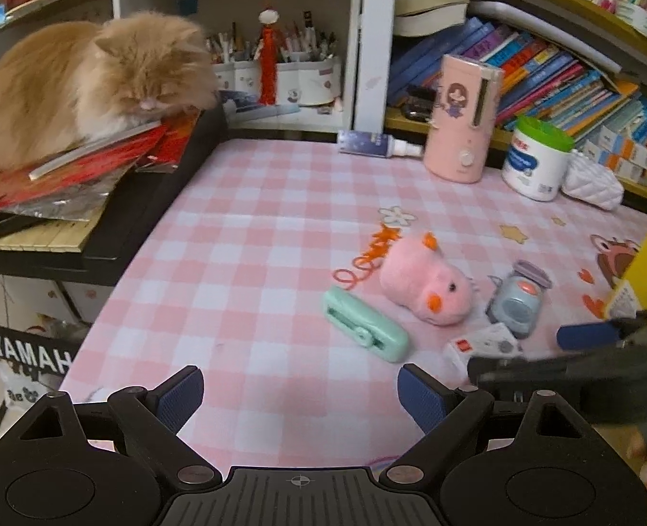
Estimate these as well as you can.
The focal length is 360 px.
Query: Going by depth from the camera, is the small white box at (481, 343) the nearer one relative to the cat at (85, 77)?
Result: Yes.
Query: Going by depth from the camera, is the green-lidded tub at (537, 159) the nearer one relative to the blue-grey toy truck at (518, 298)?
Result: No.
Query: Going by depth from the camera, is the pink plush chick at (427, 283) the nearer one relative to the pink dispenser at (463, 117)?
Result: Yes.
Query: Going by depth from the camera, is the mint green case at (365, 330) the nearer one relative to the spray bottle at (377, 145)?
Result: Yes.
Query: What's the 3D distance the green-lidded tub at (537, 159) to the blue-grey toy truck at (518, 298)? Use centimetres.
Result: 28.3 centimetres.
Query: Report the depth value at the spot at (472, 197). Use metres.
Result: 0.438 metres.
